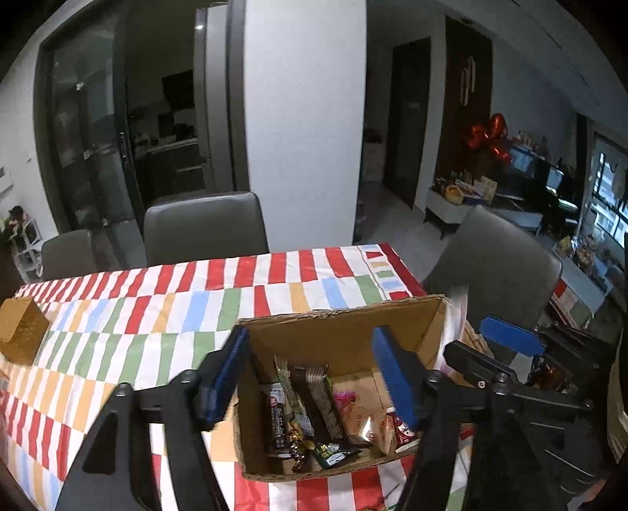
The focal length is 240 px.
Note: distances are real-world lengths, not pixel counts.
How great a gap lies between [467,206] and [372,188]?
1.543 m

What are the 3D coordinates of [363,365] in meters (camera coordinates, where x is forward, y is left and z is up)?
(0.309, -0.072, -0.135)

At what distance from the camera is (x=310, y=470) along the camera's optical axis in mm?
213

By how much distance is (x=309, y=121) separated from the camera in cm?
104.9

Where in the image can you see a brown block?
(22, 328)

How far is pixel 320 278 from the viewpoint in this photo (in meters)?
0.511

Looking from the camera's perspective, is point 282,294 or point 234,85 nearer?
point 282,294

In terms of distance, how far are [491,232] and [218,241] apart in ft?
2.607

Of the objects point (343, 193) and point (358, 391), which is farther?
point (343, 193)

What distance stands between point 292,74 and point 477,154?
212.7 cm

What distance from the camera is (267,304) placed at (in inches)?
17.63

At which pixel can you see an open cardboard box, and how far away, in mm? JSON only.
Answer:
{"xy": [334, 326], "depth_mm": 243}

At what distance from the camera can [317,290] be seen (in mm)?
481

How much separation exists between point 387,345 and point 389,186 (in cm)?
350.0

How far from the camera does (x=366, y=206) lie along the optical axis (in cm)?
266.0

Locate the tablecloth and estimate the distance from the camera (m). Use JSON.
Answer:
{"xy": [157, 307], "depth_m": 0.425}

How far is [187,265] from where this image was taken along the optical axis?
53.7 centimetres

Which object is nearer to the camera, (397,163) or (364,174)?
(397,163)

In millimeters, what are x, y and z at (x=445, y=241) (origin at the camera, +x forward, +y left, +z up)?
(2114, -1324, 254)

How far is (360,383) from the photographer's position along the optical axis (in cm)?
30.9
